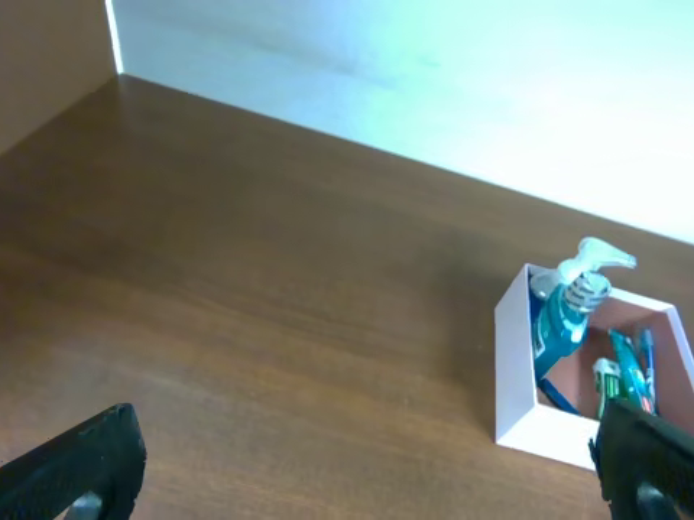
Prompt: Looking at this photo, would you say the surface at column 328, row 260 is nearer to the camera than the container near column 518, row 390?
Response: No.

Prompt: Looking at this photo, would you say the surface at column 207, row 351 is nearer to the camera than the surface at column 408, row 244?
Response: Yes.

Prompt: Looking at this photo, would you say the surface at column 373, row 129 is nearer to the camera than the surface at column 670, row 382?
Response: No.

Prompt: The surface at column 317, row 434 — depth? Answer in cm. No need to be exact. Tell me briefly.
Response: 46 cm.

